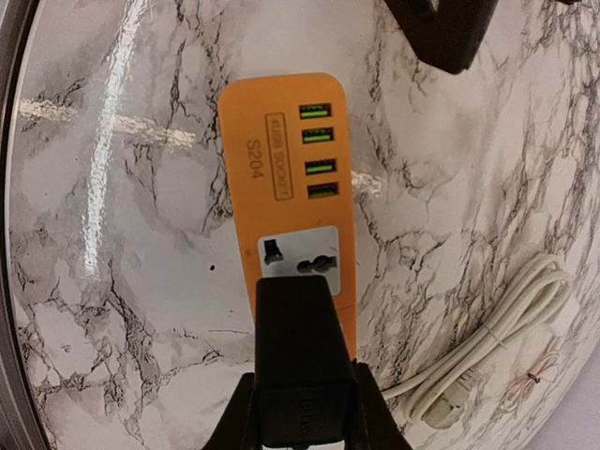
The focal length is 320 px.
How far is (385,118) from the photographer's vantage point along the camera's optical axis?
15.6 centimetres

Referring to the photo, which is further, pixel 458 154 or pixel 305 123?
pixel 458 154

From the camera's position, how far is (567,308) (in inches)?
8.44

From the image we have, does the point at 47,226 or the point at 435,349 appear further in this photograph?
the point at 435,349

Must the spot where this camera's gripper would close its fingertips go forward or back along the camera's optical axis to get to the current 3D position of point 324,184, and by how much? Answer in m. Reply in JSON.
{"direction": "forward", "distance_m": 0.033}

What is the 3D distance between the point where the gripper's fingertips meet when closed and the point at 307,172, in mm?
77

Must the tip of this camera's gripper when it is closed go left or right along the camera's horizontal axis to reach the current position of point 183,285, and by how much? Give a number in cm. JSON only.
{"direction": "left", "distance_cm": 5.8}

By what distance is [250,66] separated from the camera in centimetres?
13.5

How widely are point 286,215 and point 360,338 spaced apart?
4.43 inches

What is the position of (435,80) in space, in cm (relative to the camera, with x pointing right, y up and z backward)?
(7.9, 7.9, -15.5)

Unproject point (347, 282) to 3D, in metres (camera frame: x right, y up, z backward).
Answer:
(0.025, -0.027, -0.143)

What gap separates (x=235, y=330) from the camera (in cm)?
17.4

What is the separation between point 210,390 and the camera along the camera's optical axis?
0.603 ft

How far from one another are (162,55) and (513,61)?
210mm

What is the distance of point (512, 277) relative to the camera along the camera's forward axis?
0.703ft

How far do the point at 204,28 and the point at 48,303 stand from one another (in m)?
0.17

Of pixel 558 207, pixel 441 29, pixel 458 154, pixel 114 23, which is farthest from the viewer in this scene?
pixel 558 207

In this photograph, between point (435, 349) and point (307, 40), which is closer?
point (307, 40)

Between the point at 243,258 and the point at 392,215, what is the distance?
8.9cm

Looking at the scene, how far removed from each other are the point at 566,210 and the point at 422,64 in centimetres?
19.5

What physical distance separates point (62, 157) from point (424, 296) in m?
0.22

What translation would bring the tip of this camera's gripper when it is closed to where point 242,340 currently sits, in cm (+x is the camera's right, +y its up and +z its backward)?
(-3.0, -1.6, -8.3)

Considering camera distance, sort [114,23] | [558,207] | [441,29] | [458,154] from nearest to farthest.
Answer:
[441,29]
[114,23]
[458,154]
[558,207]

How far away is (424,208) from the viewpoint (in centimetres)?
17.6

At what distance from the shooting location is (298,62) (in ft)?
0.46

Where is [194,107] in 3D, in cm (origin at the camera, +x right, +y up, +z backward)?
(-4.4, 5.2, -13.5)

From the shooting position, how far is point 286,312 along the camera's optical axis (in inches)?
3.78
